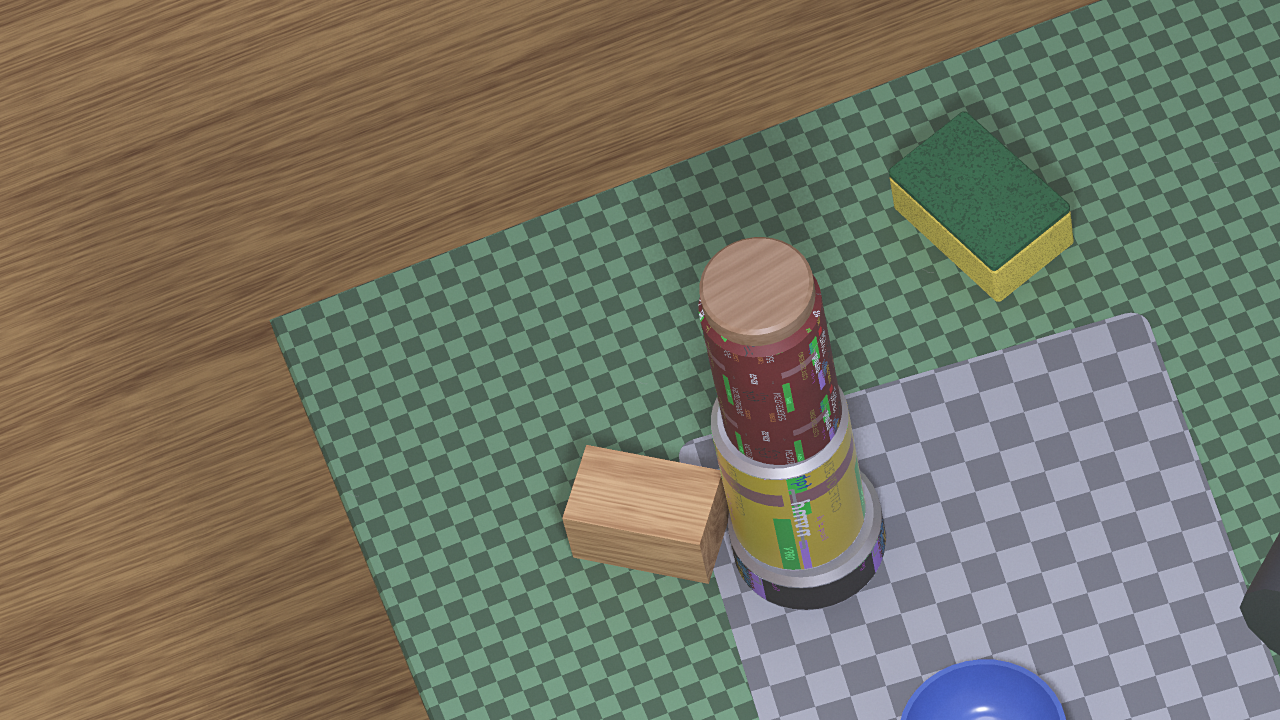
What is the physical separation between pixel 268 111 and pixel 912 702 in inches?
46.27

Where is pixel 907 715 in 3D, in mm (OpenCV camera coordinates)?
(144, 191, 3031)

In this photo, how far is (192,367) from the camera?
3969mm

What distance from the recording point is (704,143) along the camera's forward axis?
4.011 meters

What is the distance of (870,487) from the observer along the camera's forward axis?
310.1 centimetres

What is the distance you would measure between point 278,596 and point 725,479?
89.5 centimetres

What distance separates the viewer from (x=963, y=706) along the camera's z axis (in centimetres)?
305.3

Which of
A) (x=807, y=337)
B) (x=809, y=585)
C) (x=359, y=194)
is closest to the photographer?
(x=807, y=337)

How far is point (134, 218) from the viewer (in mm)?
4039

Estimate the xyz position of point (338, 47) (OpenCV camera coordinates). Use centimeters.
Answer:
(-21.9, -22.7, 409.3)

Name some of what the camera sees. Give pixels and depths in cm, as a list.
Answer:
- jar (769,351): 288.2 cm
- block (646,514): 309.6 cm

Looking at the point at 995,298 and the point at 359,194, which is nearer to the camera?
the point at 995,298

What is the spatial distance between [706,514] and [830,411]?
0.506 feet

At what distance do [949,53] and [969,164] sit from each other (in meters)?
0.840

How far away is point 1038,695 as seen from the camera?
9.963ft

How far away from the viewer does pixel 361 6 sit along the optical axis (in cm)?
410.9

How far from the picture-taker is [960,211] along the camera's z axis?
3.177 metres

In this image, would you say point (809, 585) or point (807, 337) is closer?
point (807, 337)
